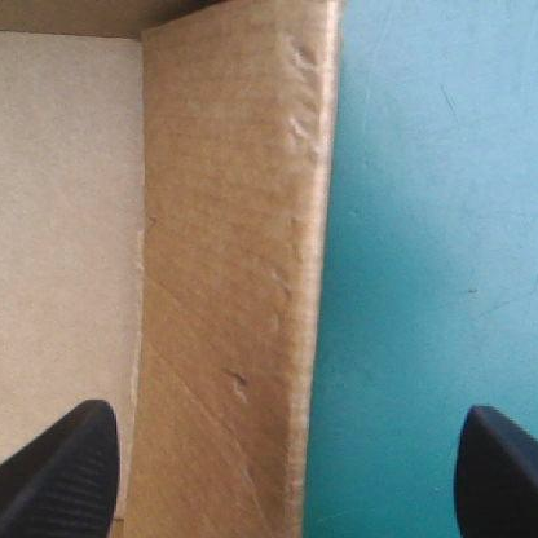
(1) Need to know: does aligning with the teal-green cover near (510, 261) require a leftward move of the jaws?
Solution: No
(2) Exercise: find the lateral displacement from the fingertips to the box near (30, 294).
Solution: Left 9.2cm
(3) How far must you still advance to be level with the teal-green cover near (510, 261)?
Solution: 9.9cm
